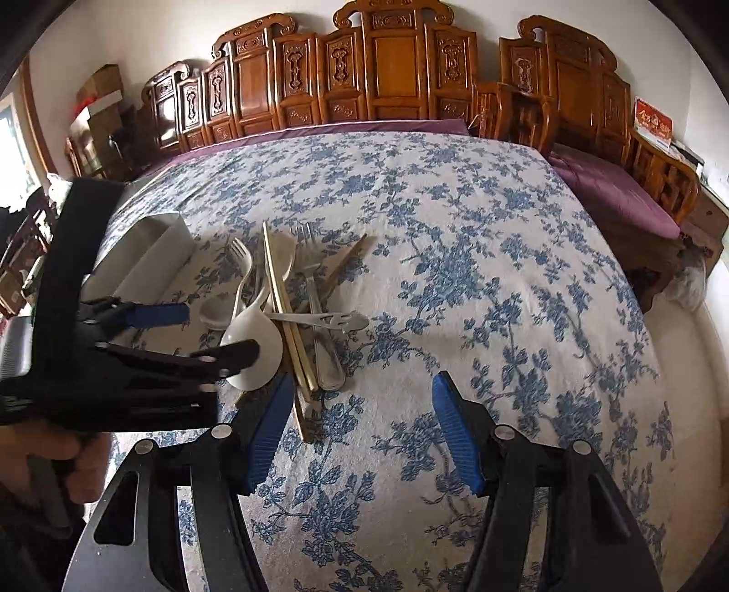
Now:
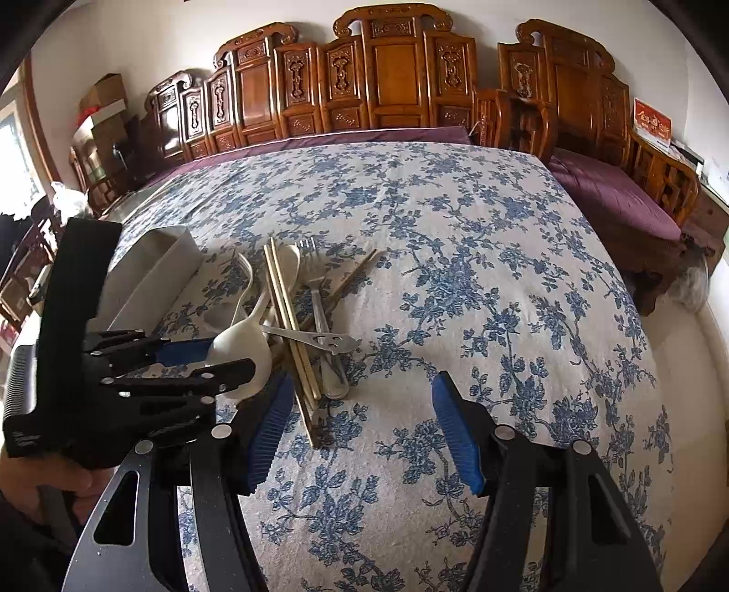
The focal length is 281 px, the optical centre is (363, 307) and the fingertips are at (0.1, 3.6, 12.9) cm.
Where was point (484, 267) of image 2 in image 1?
[484, 256]
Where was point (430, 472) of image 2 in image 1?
[429, 469]
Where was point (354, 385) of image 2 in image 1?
[350, 375]
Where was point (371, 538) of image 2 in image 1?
[367, 537]
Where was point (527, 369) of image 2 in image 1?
[530, 361]
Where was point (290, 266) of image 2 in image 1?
[284, 252]
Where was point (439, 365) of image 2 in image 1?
[439, 356]
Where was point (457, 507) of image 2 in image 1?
[458, 506]
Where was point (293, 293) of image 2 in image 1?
[288, 280]
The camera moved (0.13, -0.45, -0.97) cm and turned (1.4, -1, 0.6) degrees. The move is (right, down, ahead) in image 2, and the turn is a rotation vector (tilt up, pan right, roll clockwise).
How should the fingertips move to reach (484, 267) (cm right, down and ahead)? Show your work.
Same point in image 1: (484, 256)
Lens distortion: small
Without the rotation = (484, 256) rotated by (-1.4, 1, -0.6) degrees = (489, 261)
Shift in y = 261 − 267 = -6 px, too small to triangulate
Estimated depth ≈ 26.8 cm
Right of the camera ≈ 12.4 cm
Down from the camera ≈ -4.2 cm
From the fingertips = (right, down, depth) − fingertips = (12.4, -4.2, 26.8) − (0.1, 3.6, 12.9) = (12.3, -7.8, 13.9) cm
Is that point where the fingertips would close? no
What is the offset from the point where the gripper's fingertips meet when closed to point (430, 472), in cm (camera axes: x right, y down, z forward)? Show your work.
Same point in image 1: (429, 469)
Lens distortion: too large to triangulate
Estimated depth ≈ 15.4 cm
Right of the camera ≈ 4.3 cm
Down from the camera ≈ 10.6 cm
From the fingertips = (right, down, depth) − fingertips = (4.3, 10.6, 15.4) − (0.1, 3.6, 12.9) = (4.2, 7.0, 2.5) cm
Is that point where the fingertips would close? no
